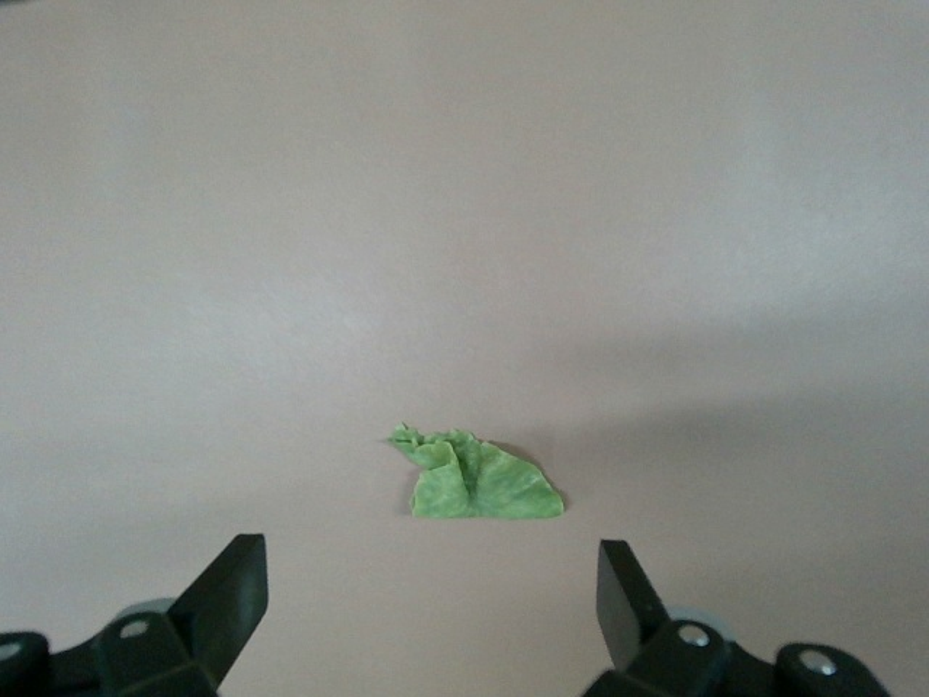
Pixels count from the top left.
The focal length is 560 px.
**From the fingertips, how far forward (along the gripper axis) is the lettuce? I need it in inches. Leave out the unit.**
10.8

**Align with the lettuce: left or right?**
right

